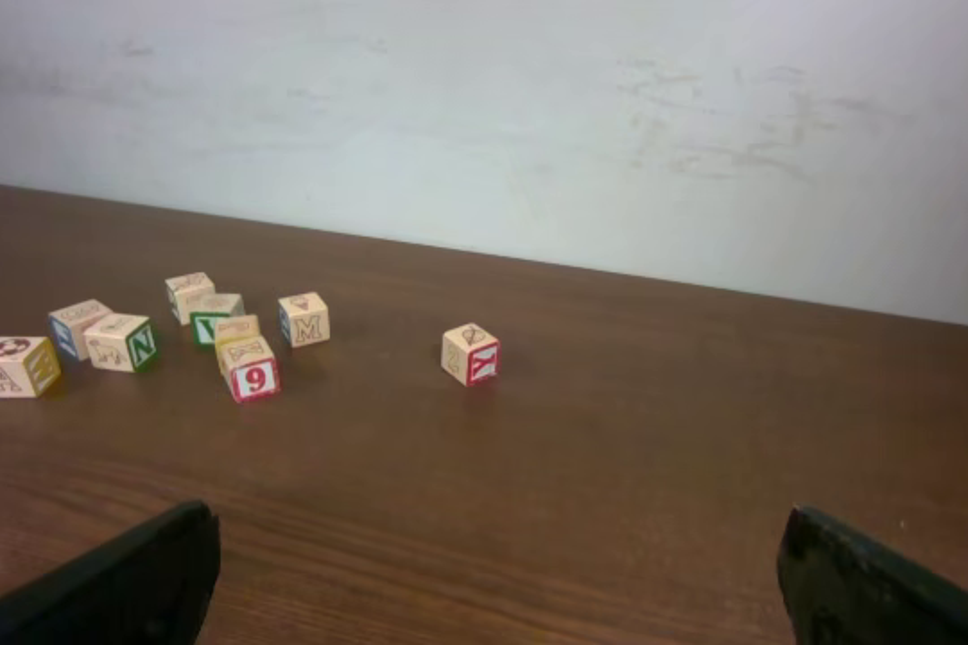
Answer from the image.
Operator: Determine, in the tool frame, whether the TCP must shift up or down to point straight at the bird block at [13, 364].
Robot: down
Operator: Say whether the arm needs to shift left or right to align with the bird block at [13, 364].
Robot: left
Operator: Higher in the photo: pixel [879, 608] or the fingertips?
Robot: the fingertips
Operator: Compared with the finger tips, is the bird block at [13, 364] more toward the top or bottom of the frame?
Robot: top
